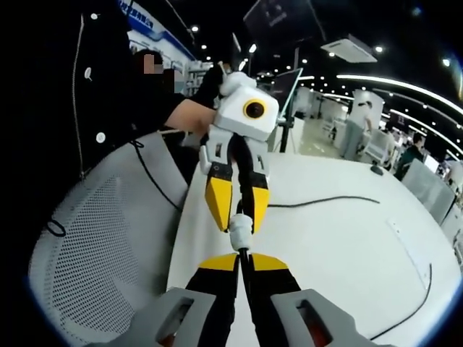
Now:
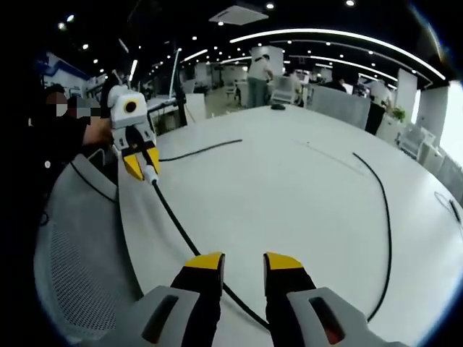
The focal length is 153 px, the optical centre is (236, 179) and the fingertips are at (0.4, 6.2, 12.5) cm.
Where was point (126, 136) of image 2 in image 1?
[228, 147]
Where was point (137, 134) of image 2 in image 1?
[245, 153]
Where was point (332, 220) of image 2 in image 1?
out of view
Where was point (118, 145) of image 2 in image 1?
[210, 152]
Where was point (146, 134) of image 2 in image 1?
[259, 160]
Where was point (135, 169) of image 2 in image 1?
[221, 207]
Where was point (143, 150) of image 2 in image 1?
[246, 183]
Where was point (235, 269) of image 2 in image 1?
out of view
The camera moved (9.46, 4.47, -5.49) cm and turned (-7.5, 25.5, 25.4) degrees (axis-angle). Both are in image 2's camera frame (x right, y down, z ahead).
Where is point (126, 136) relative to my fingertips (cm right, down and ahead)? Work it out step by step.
Same point in image 1: (228, 147)
Lens distortion: too large to triangulate
Depth by eye ≈ 22.2 cm
Right of the camera ≈ -20.5 cm
Down from the camera ≈ -7.8 cm
From the fingertips = (right, down, depth) - fingertips = (-20.5, -7.8, 22.2) - (0.4, 6.2, 12.5) = (-20.9, -14.0, 9.7) cm
If I closed now, would that point be between the fingertips? no
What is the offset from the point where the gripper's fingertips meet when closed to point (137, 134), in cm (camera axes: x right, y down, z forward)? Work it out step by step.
Same point in image 1: (245, 153)
Lens distortion: too large to triangulate
Depth by eye ≈ 24.0 cm
Right of the camera ≈ -19.1 cm
Down from the camera ≈ -8.5 cm
From the fingertips = (right, down, depth) - fingertips = (-19.1, -8.5, 24.0) - (0.4, 6.2, 12.5) = (-19.5, -14.7, 11.5) cm
If I closed now, would that point be between the fingertips? no
